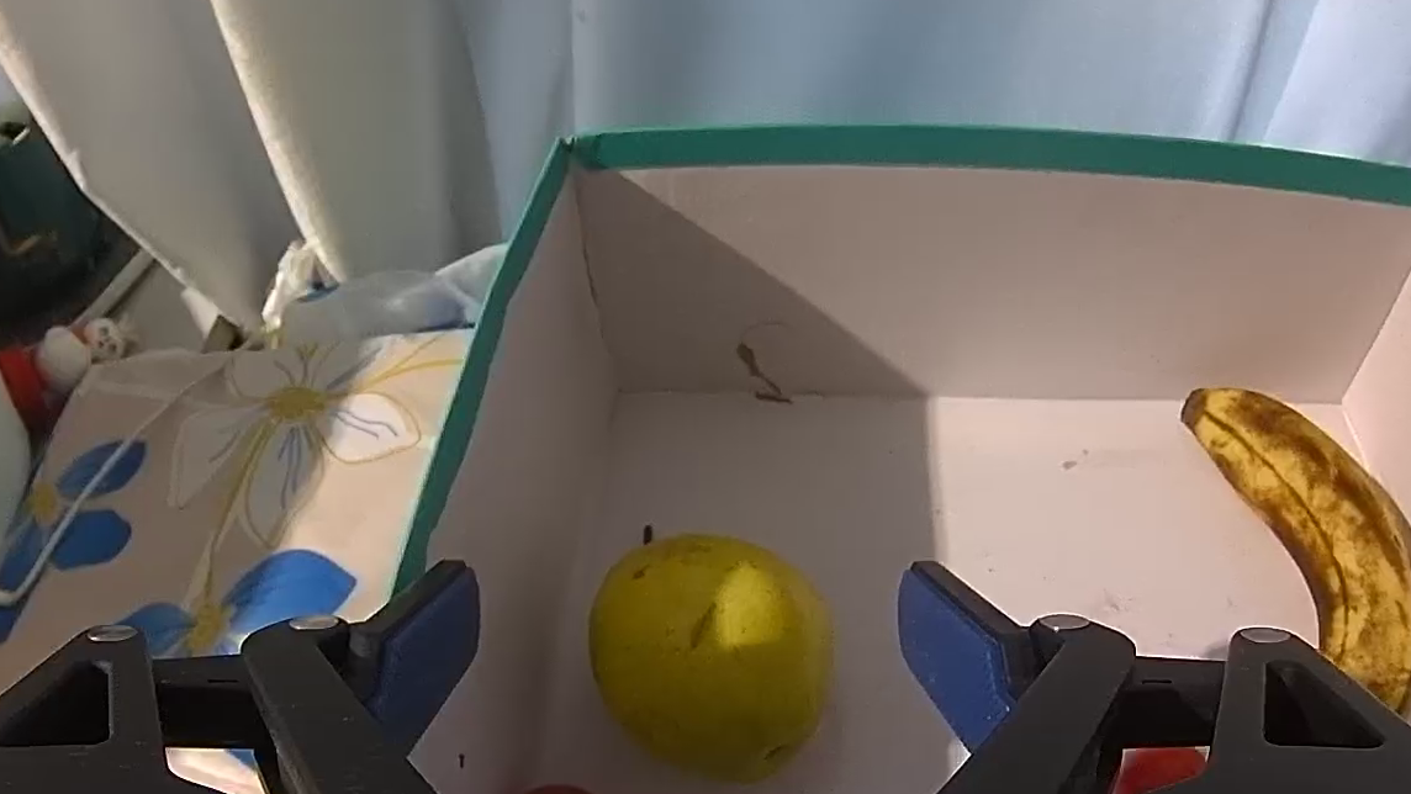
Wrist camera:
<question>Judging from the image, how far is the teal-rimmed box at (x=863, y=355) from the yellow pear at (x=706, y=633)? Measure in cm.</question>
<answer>13.0 centimeters</answer>
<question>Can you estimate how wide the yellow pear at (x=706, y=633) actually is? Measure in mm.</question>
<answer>60 millimeters wide.</answer>
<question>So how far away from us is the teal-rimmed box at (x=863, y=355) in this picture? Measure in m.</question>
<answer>0.300 meters.</answer>
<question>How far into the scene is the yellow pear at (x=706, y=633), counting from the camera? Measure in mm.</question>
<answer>Around 199 millimeters.</answer>
